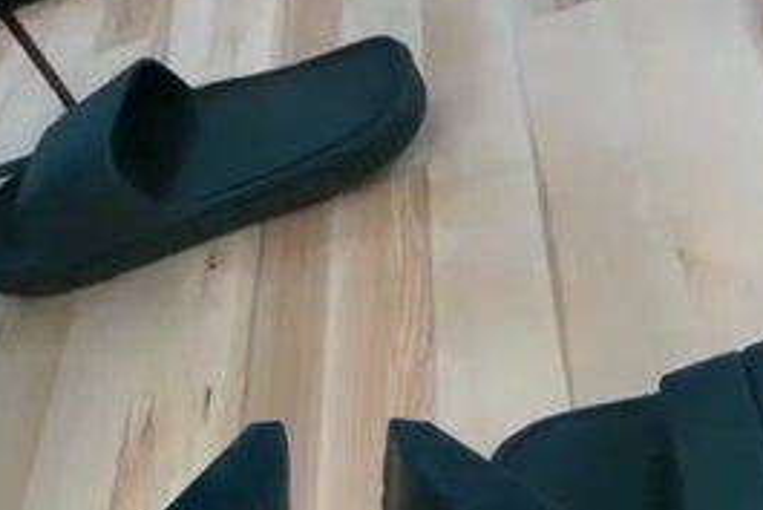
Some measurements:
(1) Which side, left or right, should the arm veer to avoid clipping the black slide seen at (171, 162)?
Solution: Right.
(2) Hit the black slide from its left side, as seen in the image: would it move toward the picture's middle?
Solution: Yes.
